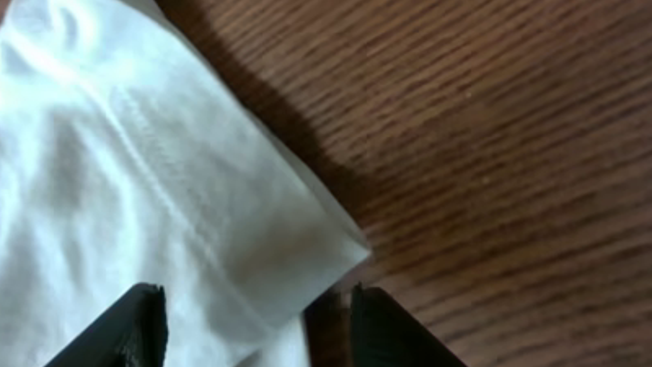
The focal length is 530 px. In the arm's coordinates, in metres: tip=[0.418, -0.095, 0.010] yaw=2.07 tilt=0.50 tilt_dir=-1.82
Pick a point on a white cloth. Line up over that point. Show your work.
White cloth: pixel (96, 181)
Spot straight below the gripper: (292, 269)
Offset right in the picture ≈ -0.051 m
Offset up in the picture ≈ 0.014 m
Picture right, in the arm's axes = (cos(yaw), sin(yaw)) = (cos(2.07), sin(2.07)) = (-0.479, 0.878)
Picture up, in the arm's axes = (-sin(yaw), cos(yaw)) = (-0.878, -0.479)
Move = offset right · picture right + offset up · picture up = -0.051 · (-0.479, 0.878) + 0.014 · (-0.878, -0.479) = (0.012, -0.051) m
Target = tip + move = (0.418, -0.095) + (0.012, -0.051) = (0.430, -0.146) m
Distance to move = √(0.012² + (-0.051)²) = 0.052 m
Lined up already (within 0.02 m)? 0.052 ≥ 0.02, so no
